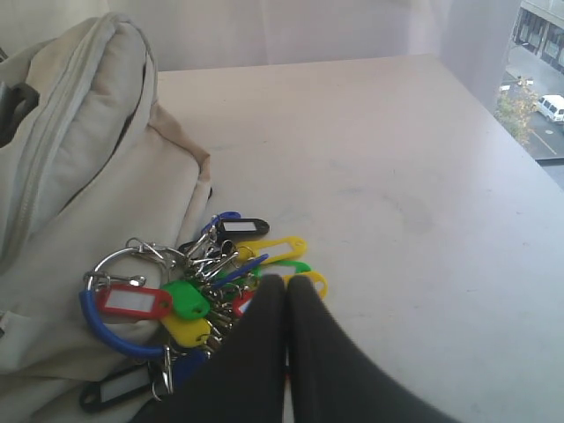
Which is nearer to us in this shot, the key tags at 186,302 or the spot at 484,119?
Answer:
the key tags at 186,302
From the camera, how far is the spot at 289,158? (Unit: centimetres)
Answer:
approximately 47.5 cm
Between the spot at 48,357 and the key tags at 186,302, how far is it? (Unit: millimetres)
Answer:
approximately 84 mm
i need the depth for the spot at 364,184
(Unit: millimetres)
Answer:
approximately 430 mm
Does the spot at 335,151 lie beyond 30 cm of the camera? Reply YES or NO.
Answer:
YES
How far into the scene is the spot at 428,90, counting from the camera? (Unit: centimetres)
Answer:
approximately 59.6 cm
